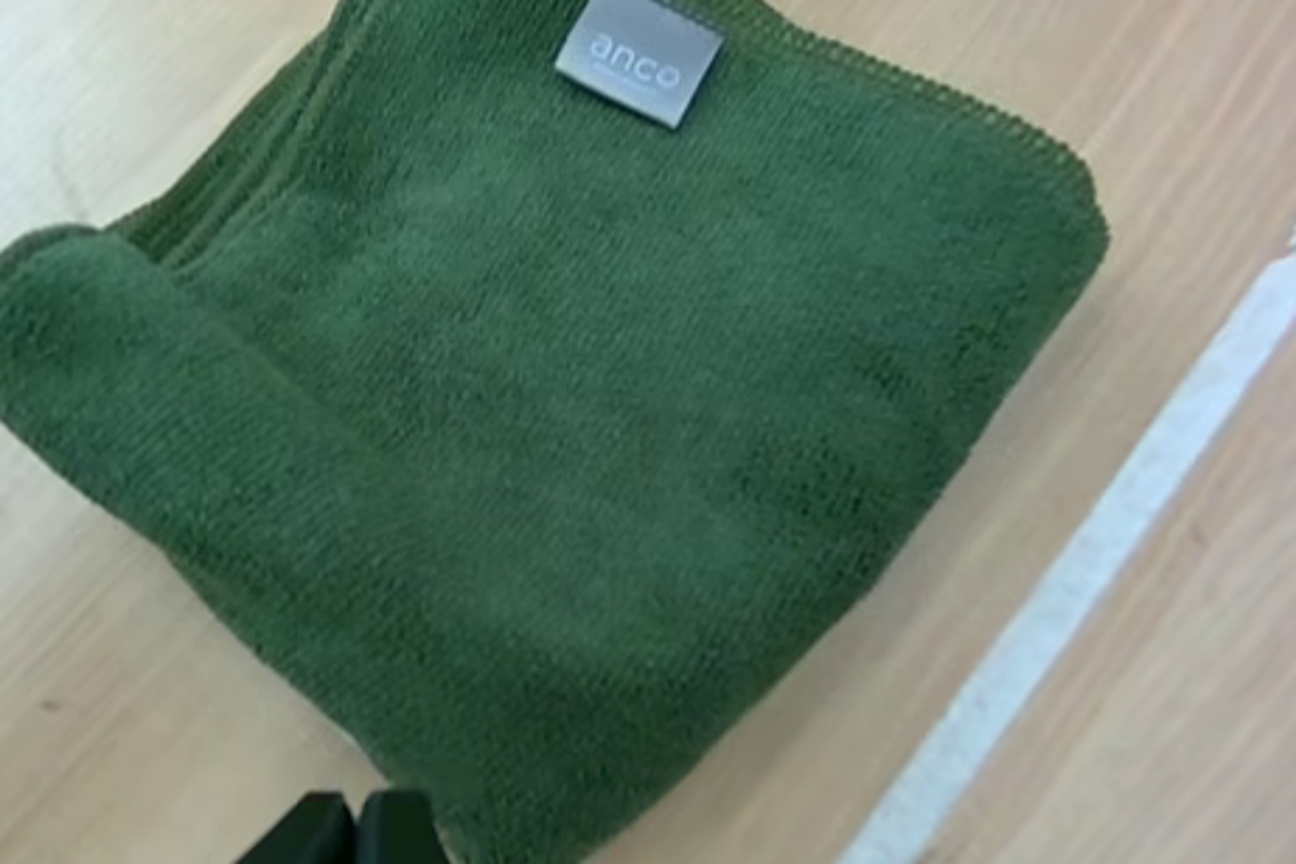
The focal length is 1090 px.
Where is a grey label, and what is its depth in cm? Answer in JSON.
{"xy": [635, 49], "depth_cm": 24.6}
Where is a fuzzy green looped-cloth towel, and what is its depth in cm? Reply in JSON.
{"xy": [528, 405], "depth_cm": 23.1}
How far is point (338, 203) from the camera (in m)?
0.255
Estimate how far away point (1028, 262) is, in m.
0.227
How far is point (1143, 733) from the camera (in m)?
0.230
